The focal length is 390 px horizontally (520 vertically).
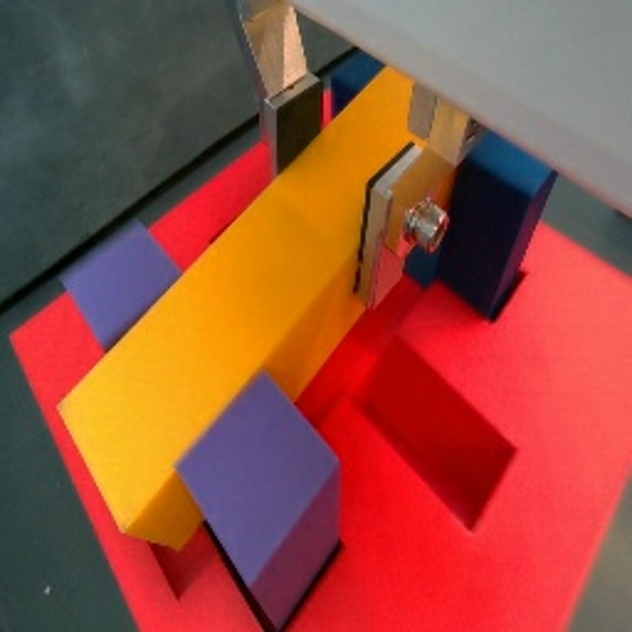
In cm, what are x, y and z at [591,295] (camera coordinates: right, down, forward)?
(13.6, -0.9, 18.4)

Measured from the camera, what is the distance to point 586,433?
15.3 cm

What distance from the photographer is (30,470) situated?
215mm

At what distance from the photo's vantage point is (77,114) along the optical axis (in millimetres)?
287

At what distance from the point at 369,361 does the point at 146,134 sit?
240 mm

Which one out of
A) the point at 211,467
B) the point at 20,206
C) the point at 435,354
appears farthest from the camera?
the point at 20,206

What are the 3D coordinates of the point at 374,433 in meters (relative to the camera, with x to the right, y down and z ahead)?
(0.027, 0.035, 0.158)

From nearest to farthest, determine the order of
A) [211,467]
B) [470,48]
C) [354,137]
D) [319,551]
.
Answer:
[470,48], [211,467], [319,551], [354,137]

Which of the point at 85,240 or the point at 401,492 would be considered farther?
the point at 85,240

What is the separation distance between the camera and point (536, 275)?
0.192m

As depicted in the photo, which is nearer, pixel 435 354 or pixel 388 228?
pixel 388 228

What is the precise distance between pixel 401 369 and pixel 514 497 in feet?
0.206

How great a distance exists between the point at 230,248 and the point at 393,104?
0.079 metres

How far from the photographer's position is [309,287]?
117 millimetres

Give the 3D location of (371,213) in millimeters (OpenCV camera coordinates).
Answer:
(18, -23, 113)

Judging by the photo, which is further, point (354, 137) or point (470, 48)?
point (354, 137)

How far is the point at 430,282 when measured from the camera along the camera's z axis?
0.653ft

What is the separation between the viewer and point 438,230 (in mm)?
106

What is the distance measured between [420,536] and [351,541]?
0.98 inches

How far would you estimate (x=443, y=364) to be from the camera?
0.171 meters

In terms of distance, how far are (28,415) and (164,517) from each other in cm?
18.3

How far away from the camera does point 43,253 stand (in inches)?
10.97
